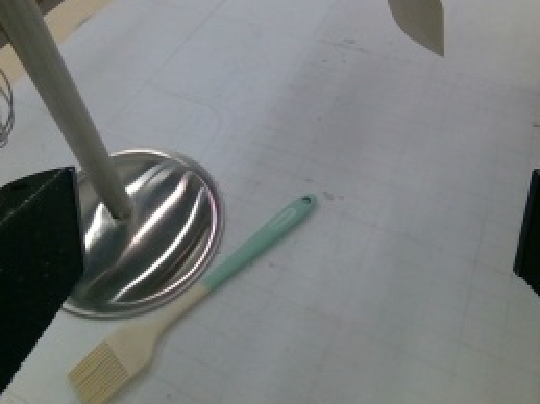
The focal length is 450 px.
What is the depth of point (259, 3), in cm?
53.1
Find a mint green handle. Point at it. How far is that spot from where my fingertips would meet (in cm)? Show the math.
Where the fingertips would meet: at (293, 190), depth ~ 11.4 cm
Mint green handle: at (286, 219), depth ~ 33.3 cm
Forward = object depth - fingertip depth = 33.3 - 11.4 = 21.9 cm
Right of the fingertips ~ 1.4 cm
Down from the fingertips ~ 3.6 cm
Total distance = sqrt(forward**2 + right**2 + down**2) = sqrt(21.9**2 + 1.4**2 + 3.6**2) = 22.2 cm
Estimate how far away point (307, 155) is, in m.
0.380
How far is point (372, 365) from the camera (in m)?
0.271
